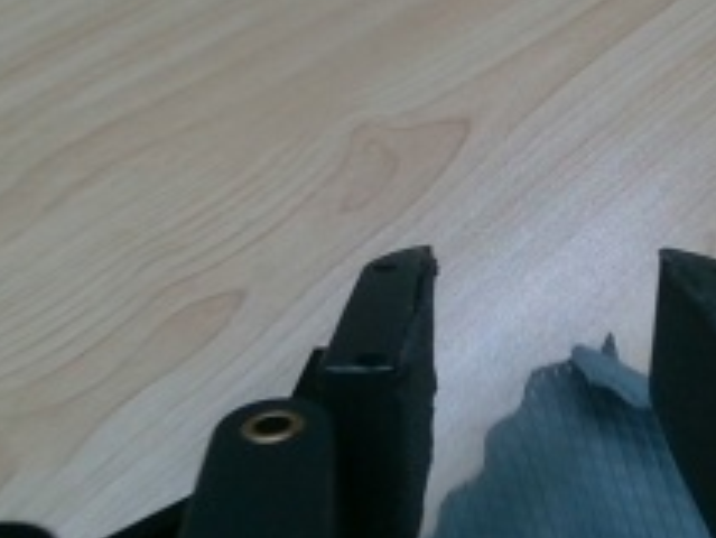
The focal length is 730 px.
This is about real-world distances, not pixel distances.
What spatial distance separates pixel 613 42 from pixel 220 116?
10.3 centimetres

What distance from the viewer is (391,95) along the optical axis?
0.19m

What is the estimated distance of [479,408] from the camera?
0.14m

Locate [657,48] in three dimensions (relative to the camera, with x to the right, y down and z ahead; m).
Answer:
(0.078, -0.058, 0.181)

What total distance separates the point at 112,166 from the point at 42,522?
8.3 centimetres

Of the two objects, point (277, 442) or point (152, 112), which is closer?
point (277, 442)

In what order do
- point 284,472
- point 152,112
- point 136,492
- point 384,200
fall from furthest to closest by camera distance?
point 152,112, point 384,200, point 136,492, point 284,472

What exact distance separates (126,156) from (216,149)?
0.02 metres

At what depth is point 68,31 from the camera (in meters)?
0.21

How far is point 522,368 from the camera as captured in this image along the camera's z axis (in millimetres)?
144

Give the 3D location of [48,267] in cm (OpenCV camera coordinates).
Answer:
(-6.7, 0.0, 17.5)

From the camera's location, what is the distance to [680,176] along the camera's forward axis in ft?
0.53

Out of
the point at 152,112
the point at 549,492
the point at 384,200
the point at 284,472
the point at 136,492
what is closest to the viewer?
the point at 284,472

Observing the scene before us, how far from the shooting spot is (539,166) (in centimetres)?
16.8

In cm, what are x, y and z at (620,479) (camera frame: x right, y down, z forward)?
(4.4, 3.5, 11.7)

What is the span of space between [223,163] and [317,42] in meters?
0.04

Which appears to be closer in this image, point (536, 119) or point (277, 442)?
point (277, 442)

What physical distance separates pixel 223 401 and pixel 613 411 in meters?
0.08

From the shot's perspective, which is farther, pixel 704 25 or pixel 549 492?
pixel 704 25

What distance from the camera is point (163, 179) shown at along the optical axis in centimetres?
18.3

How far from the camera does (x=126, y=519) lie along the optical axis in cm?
14.3

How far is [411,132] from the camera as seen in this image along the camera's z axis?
0.586ft

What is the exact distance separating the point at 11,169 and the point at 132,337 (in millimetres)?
60
